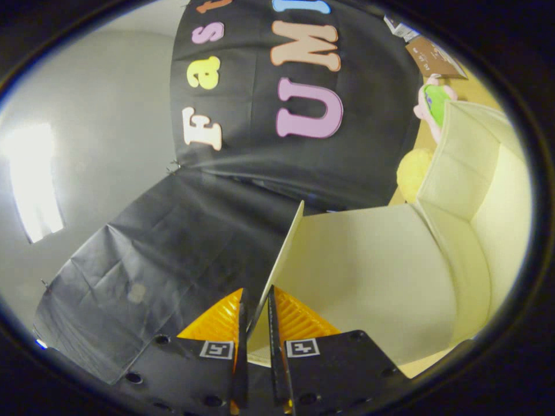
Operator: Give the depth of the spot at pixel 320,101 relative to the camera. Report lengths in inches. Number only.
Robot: 27.0
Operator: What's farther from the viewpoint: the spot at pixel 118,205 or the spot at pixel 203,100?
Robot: spot at pixel 118,205
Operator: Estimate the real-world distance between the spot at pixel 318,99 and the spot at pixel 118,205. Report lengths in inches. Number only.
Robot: 55.6
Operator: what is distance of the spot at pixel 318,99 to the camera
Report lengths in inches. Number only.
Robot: 26.9
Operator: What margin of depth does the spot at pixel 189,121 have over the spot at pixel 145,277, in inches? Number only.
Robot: 16.6
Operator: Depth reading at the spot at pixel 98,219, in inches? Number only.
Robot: 33.6
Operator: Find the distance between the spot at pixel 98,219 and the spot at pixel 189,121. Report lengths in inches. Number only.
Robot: 38.5
